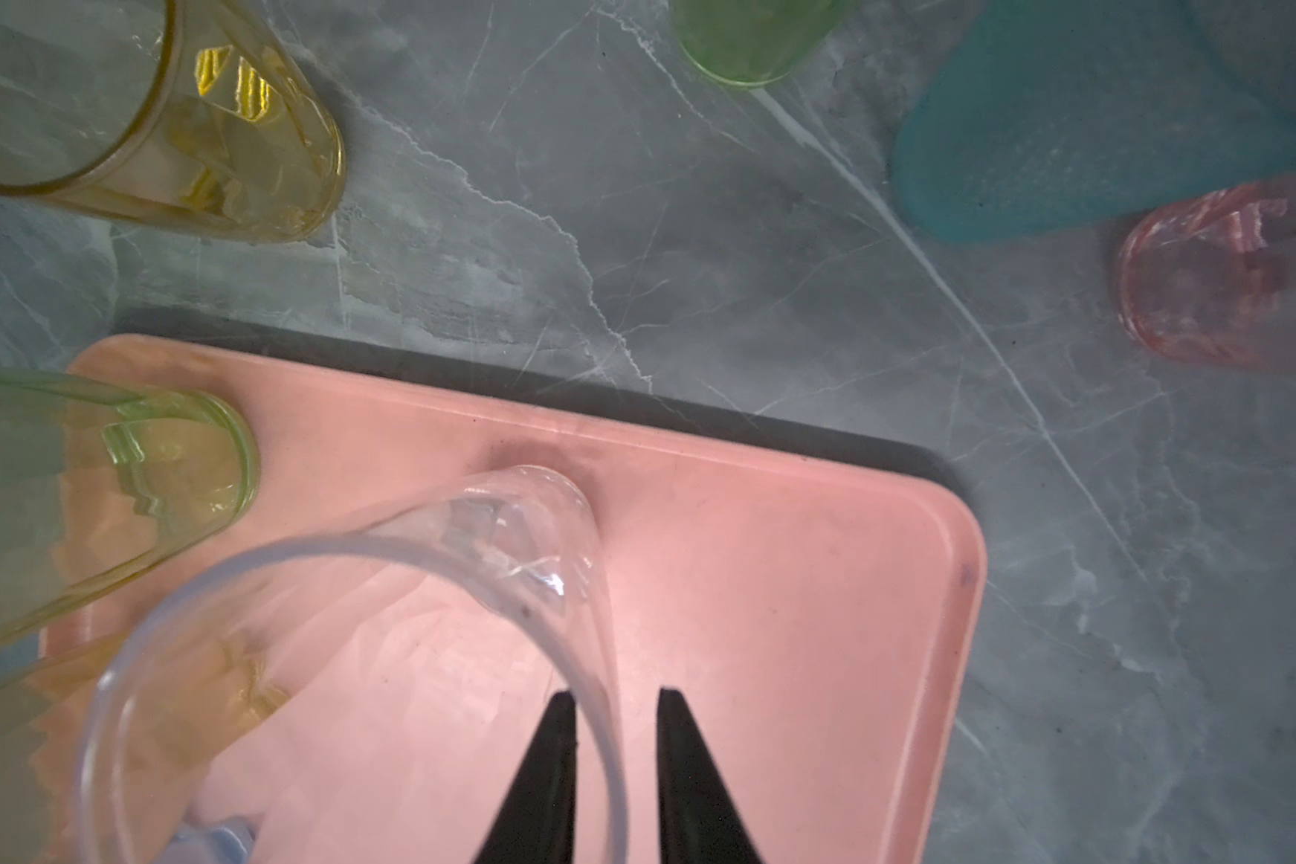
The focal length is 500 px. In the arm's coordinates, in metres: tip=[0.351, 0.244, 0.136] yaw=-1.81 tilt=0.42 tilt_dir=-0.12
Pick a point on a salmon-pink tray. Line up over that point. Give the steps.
Salmon-pink tray: pixel (798, 574)
Where the gripper would land: (608, 715)
Error right in the image ≈ 0.073 m
Error up in the image ≈ -0.014 m (measured parallel to the ground, though from here the point appears above the landing spot)
Image right, in the arm's axes = (cos(yaw), sin(yaw)) = (cos(-1.81), sin(-1.81)) = (-0.237, -0.972)
Image up, in the arm's axes = (-sin(yaw), cos(yaw)) = (0.972, -0.237)
Move = error right * image right + error up * image up = 0.073 * (-0.237, -0.972) + (-0.014) * (0.972, -0.237) = (-0.031, -0.068) m
Goal = tip + move = (0.351, 0.244) + (-0.031, -0.068) = (0.320, 0.176) m
Length of the move = sqrt((-0.031)^2 + (-0.068)^2) = 0.075 m
Already lined up (within 0.02 m)? 0.075 >= 0.02, so no
